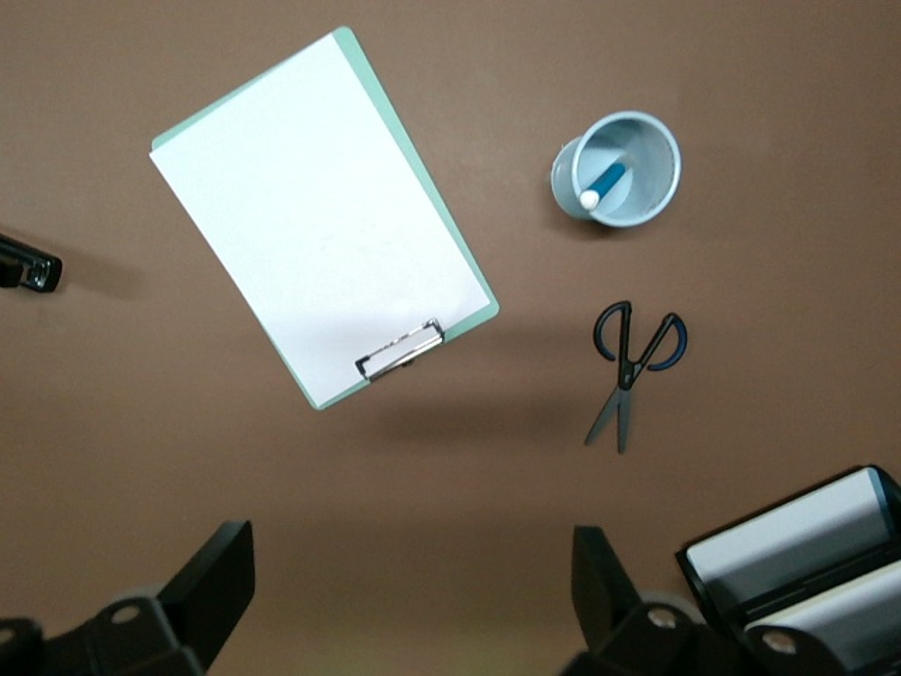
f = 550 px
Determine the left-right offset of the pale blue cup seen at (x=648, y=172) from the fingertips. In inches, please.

About 7.4 inches right.

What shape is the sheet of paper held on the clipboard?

The sheet of paper is rectangular.

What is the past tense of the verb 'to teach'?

Taught

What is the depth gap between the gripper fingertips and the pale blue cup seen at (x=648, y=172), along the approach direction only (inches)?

Estimated 13.5 inches.

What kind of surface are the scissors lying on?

A plain brown flat surface

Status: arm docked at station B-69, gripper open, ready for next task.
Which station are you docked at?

Station B-69

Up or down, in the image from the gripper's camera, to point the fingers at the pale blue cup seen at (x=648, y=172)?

Needs to go up.

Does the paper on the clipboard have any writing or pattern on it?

No, the paper looks plain and blank.

